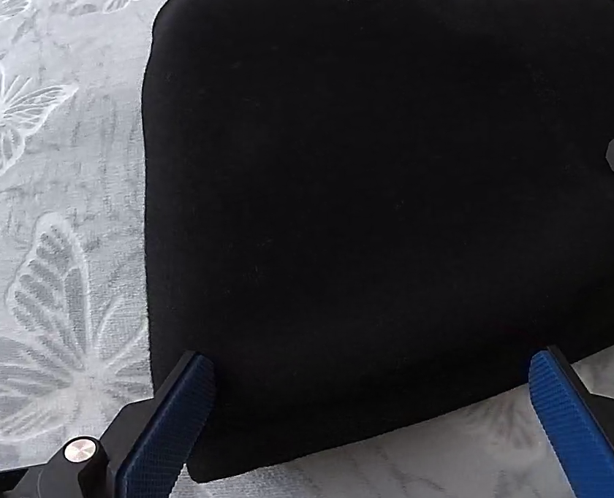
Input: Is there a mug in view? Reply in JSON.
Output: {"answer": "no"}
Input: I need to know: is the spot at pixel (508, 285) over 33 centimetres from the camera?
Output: No.
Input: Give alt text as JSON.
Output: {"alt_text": "Two blue-padded gripper fingers over black fabric lying on a pale grey cloth with a butterfly pattern"}
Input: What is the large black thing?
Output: It is a piece of smooth black fabric, possibly folded.
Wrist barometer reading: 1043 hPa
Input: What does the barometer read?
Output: 1043 hPa
